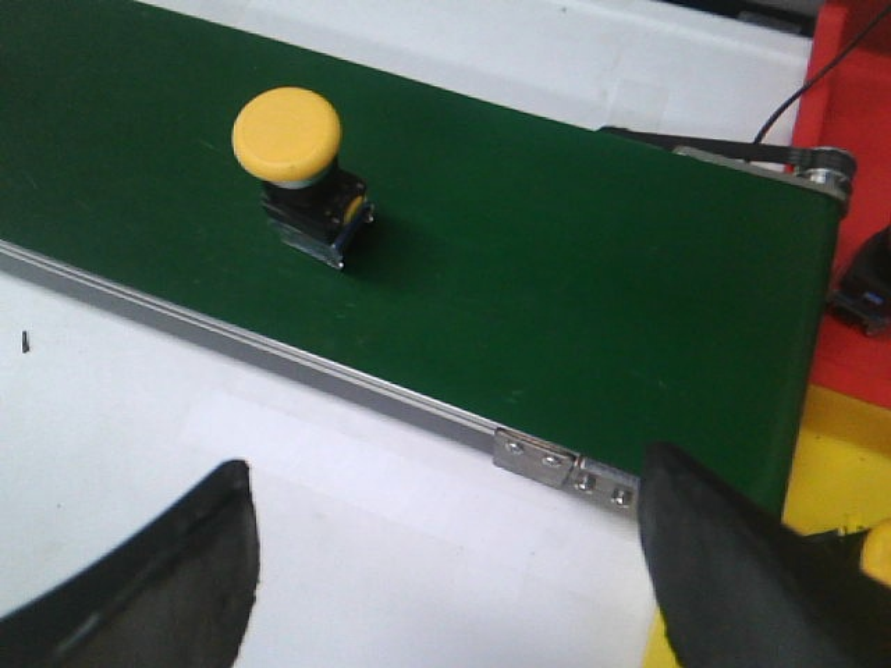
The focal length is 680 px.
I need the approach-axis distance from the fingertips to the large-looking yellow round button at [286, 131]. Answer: 138 millimetres
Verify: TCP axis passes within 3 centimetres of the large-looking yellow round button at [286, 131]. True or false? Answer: false
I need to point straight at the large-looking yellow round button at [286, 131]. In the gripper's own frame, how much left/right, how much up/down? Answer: 56 millimetres to the left, then 49 millimetres up
